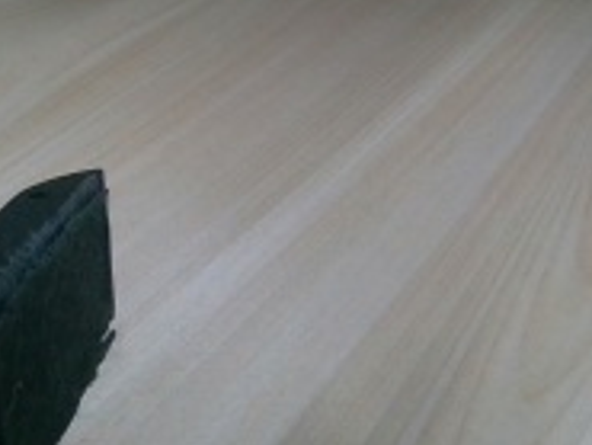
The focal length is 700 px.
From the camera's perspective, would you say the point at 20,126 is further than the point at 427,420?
Yes

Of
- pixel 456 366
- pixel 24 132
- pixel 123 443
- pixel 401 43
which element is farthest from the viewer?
pixel 401 43

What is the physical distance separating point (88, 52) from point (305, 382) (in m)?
0.130

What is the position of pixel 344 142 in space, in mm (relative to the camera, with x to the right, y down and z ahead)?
(15, -25, 212)

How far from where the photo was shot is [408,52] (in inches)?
9.59

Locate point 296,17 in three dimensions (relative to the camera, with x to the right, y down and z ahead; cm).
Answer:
(0.0, -7.5, 24.8)

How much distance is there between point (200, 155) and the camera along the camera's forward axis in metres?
0.202

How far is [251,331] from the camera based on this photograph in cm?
16.9

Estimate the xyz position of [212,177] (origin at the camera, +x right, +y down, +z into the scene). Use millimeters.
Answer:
(-24, -13, 197)

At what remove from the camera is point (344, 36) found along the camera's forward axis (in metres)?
0.244

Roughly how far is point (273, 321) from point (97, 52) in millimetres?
111

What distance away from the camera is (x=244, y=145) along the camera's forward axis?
206 mm

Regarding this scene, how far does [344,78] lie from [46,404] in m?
0.173

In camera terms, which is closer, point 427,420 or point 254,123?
point 427,420

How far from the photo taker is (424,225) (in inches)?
7.70

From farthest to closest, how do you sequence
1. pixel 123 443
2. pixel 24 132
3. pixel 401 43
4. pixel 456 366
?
pixel 401 43, pixel 24 132, pixel 456 366, pixel 123 443

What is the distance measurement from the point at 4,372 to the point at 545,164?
18.6 cm

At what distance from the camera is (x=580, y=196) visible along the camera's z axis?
210mm

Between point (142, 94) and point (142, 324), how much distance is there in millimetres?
80

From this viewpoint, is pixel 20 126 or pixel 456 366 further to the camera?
pixel 20 126

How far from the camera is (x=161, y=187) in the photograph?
0.193 meters

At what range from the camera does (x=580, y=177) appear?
0.215 meters
